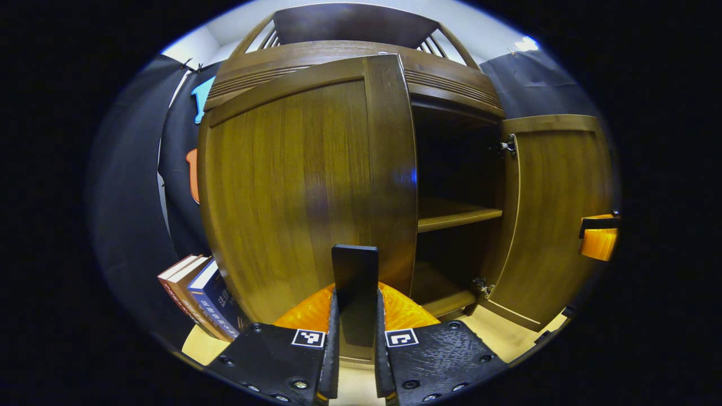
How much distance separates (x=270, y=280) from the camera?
0.178 metres

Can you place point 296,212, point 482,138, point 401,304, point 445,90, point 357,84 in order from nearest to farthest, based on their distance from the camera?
point 401,304 < point 357,84 < point 296,212 < point 445,90 < point 482,138

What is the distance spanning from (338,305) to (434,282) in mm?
482

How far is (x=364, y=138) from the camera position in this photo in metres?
0.129

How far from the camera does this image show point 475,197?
1.226 ft

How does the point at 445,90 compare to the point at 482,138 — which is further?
the point at 482,138

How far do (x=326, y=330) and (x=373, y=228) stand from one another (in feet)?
0.304

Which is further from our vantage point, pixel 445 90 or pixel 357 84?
pixel 445 90

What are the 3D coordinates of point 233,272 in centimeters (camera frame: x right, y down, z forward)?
(-17.4, 10.6, 18.6)

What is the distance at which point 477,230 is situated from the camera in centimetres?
38.0

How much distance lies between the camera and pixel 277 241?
16.4 cm

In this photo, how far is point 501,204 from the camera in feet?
0.974

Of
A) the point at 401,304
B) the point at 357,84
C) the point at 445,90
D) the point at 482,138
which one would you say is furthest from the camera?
the point at 482,138

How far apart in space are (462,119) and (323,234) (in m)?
0.333

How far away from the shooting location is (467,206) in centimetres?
35.5

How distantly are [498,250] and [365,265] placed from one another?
0.370 m

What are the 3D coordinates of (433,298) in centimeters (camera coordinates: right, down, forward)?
(19.8, 28.8, 39.9)

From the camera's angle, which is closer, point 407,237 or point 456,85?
point 407,237

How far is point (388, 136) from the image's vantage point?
12.7 cm

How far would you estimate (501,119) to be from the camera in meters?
0.243

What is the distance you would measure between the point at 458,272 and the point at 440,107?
0.502m

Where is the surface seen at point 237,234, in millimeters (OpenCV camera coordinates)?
(-141, 40, 169)

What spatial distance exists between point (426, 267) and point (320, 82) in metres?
0.640
